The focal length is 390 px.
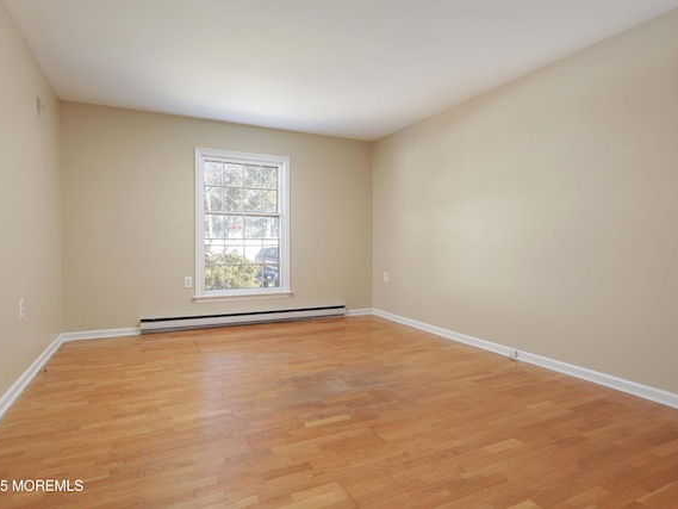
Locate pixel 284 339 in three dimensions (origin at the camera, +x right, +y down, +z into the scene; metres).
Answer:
(-0.57, 0.88, 4.13)

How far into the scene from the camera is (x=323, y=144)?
5301 mm

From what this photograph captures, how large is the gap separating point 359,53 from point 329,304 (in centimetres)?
324

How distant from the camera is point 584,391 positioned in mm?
2646

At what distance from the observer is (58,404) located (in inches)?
96.3

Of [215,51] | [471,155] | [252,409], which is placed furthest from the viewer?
[471,155]

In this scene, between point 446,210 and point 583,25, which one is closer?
point 583,25

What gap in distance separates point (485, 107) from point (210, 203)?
3.20 metres

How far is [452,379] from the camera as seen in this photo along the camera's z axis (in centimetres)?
289

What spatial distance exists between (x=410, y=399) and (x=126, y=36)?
3.14 meters

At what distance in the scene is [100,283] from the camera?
13.8ft

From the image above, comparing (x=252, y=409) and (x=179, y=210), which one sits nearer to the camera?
(x=252, y=409)

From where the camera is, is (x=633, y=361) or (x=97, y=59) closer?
(x=633, y=361)

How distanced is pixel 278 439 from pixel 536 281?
7.96 feet

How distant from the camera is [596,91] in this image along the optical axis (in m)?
2.81

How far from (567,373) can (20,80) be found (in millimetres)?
4514

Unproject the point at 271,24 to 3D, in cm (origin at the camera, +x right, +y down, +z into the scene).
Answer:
(-45, -152, 262)

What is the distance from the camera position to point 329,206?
17.6ft

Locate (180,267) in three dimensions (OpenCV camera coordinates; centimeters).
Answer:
(-181, 15, 454)

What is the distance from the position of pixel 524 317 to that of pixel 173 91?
150 inches

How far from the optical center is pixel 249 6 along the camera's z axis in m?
2.43

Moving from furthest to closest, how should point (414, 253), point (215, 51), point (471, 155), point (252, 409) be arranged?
1. point (414, 253)
2. point (471, 155)
3. point (215, 51)
4. point (252, 409)

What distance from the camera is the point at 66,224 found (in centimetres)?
408
